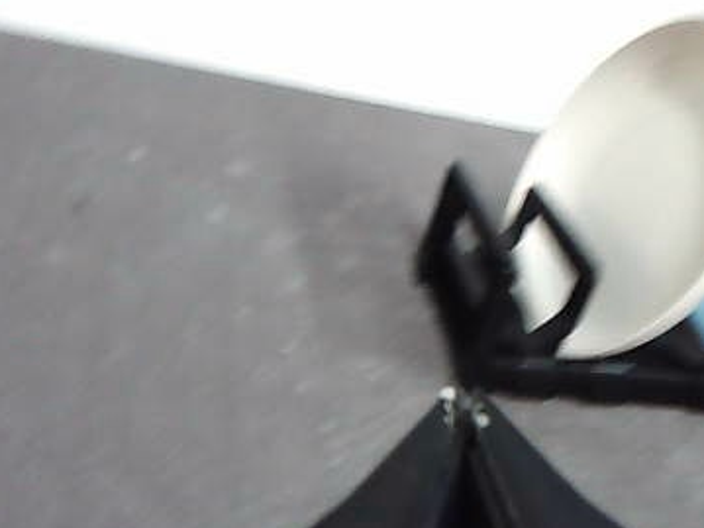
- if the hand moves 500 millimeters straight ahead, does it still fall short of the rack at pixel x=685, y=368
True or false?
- false
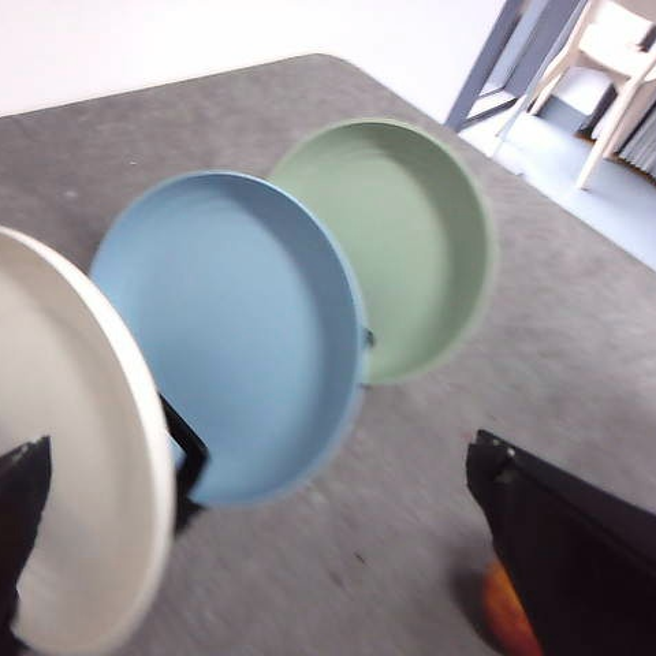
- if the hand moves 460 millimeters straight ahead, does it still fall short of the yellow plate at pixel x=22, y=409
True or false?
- false
